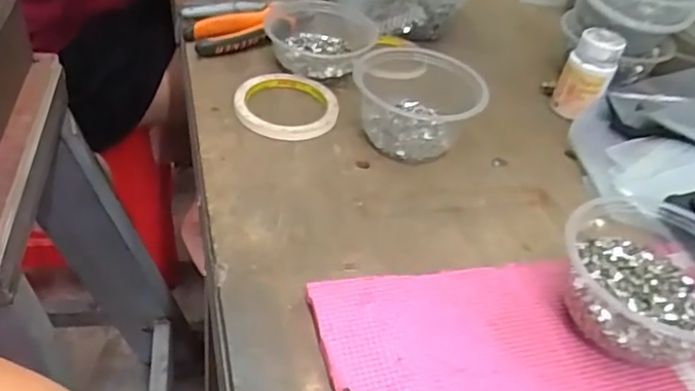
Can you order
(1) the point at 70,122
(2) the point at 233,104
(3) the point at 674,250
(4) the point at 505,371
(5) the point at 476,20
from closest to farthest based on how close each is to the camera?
(4) the point at 505,371
(3) the point at 674,250
(2) the point at 233,104
(1) the point at 70,122
(5) the point at 476,20

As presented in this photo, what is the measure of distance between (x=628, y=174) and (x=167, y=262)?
95.4 centimetres

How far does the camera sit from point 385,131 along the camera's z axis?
21.76 inches

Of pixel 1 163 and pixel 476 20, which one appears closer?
pixel 1 163

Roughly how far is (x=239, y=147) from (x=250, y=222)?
0.091 m

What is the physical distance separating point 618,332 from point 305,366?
19.2 cm

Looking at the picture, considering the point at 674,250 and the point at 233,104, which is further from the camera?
the point at 233,104

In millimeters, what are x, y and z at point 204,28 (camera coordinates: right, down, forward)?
(-155, -181, 647)

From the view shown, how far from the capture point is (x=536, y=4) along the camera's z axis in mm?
834

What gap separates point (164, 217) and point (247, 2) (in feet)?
2.279

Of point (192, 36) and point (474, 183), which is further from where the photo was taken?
point (192, 36)

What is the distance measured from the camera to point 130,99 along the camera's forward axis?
2.918ft

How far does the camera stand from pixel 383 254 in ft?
1.496

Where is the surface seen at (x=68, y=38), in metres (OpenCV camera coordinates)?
(-0.383, -0.215, 0.806)

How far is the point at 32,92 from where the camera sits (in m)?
0.602

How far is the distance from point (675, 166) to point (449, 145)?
207 millimetres

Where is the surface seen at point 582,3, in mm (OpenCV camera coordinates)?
(241, -198, 647)

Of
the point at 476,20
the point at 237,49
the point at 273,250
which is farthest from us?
the point at 476,20

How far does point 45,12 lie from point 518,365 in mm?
730

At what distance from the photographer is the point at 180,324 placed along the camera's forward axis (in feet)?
3.503

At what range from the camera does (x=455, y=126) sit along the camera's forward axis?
0.560 metres

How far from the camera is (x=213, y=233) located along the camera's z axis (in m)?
0.448

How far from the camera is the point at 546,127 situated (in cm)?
61.8
